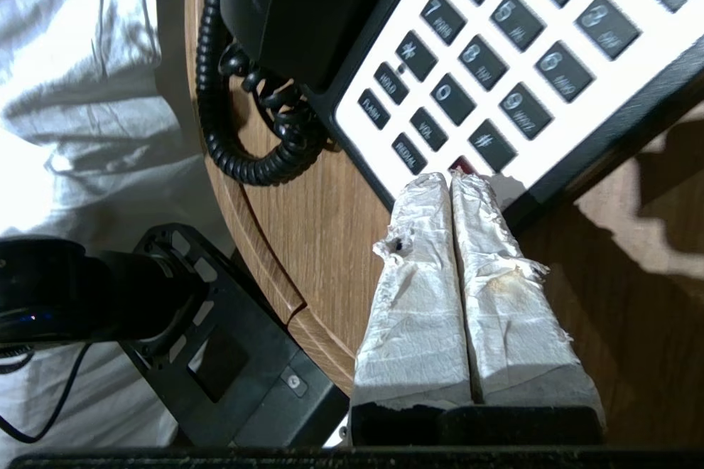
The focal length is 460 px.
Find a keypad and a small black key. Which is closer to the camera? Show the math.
Keypad: at (486, 68), depth ≈ 13.8 cm
Small black key: at (613, 33), depth ≈ 11.5 cm
Compare the depths: 11.5 < 13.8
Closer to the camera: small black key
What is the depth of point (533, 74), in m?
0.13
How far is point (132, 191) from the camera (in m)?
0.51
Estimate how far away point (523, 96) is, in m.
0.13
